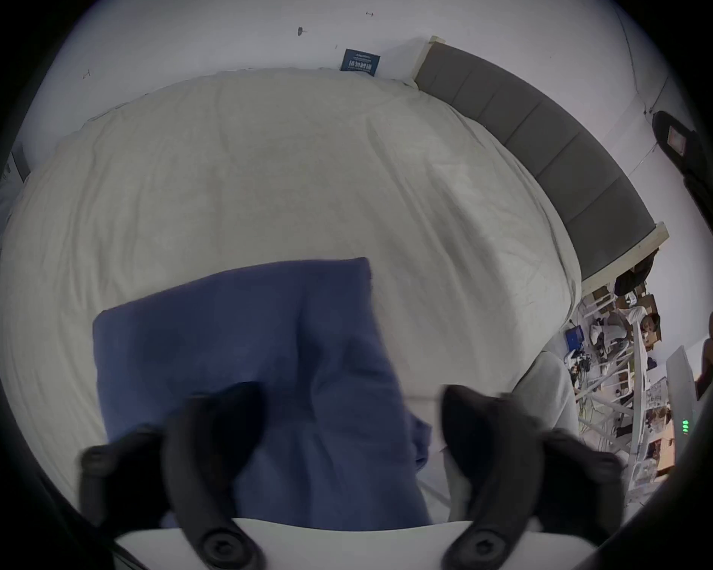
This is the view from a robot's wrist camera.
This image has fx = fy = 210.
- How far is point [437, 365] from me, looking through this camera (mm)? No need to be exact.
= 184
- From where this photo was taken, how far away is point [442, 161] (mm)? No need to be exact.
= 346
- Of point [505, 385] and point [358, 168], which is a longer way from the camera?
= point [358, 168]
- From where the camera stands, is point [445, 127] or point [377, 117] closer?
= point [377, 117]
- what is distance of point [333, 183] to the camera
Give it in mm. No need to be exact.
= 238
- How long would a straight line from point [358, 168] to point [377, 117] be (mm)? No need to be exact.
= 207
